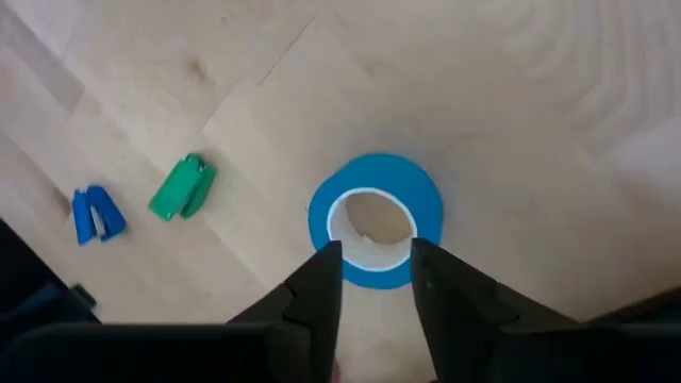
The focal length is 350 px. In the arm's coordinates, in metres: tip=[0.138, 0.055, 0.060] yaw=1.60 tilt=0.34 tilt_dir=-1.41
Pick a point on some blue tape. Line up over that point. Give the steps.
Blue tape: at (384, 173)
Spot straight below the gripper: (401, 197)
Offset right in the image ≈ -0.010 m
Offset up in the image ≈ 0.007 m
Image right, in the arm's axes = (cos(yaw), sin(yaw)) = (cos(1.60), sin(1.60)) = (-0.029, 1.000)
Image up, in the arm's axes = (-sin(yaw), cos(yaw)) = (-1.000, -0.029)
Move = offset right × image right + offset up × image up = -0.010 × (-0.029, 1.000) + 0.007 × (-1.000, -0.029) = (-0.007, -0.010) m
New position = tip + move = (0.138, 0.055) + (-0.007, -0.010) = (0.131, 0.045) m
Distance to move = √((-0.007)² + (-0.010)²) = 0.012 m
Already lined up (within 0.02 m)? 0.012 < 0.02, so yes
